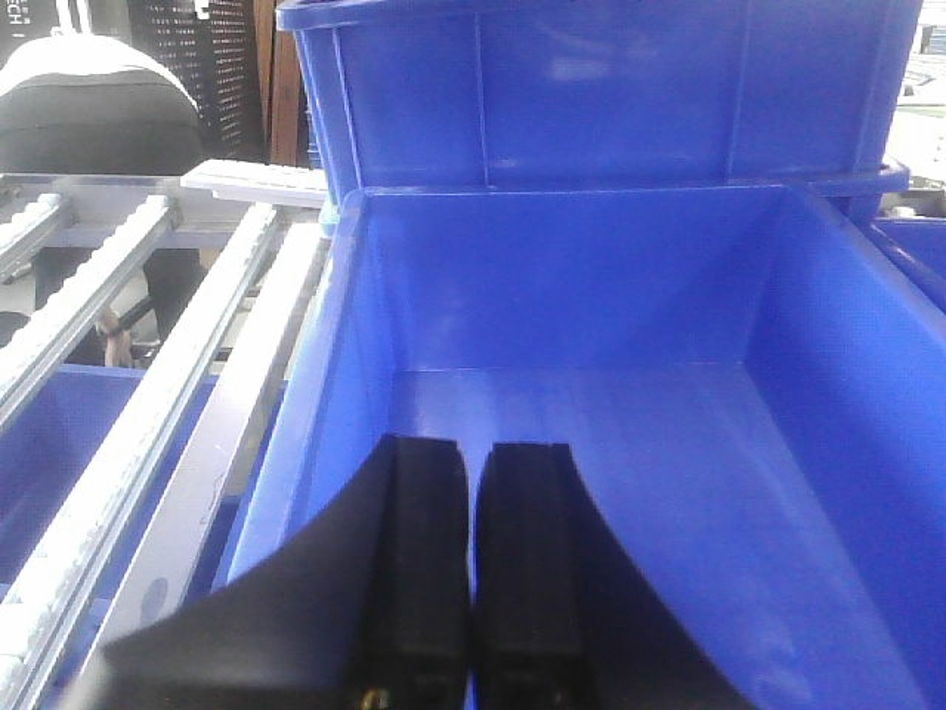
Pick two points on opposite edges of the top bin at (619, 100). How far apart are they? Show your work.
True size ≈ 43.2 cm
Edges: (312, 100), (895, 100)
Apparent size = 895 - 312 = 583 px
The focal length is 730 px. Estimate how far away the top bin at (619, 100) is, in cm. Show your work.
Depth = focal length × true size / apparent size = 730 × 43.2 / 583 = 54.1 cm
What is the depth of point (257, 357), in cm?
64.2
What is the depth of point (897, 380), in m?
0.42
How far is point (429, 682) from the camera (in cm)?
7.5
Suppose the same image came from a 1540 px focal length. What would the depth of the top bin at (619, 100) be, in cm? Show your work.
Depth = focal length × true size / apparent size = 1540 × 43.2 / 583 = 114.1 cm
